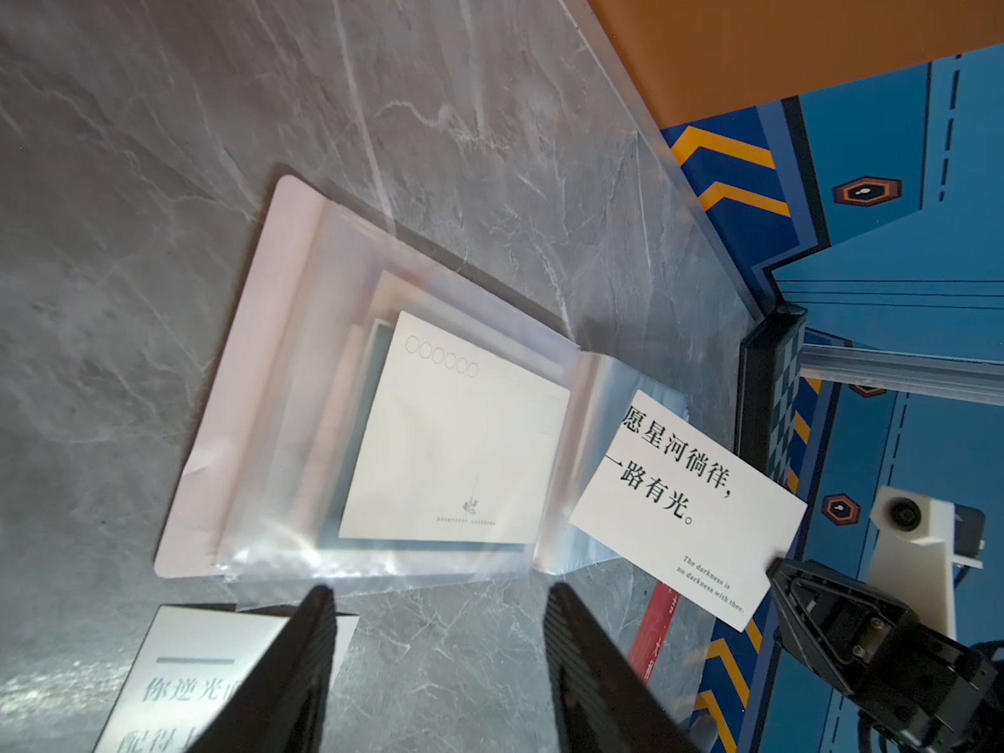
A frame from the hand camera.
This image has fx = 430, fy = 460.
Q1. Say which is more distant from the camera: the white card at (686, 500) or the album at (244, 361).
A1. The white card is further away.

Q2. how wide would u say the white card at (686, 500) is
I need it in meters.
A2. It measures about 0.093m.

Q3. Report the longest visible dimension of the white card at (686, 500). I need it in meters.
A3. Best guess, 0.133m.

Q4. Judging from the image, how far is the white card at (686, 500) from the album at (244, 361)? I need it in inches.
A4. About 11.0in.

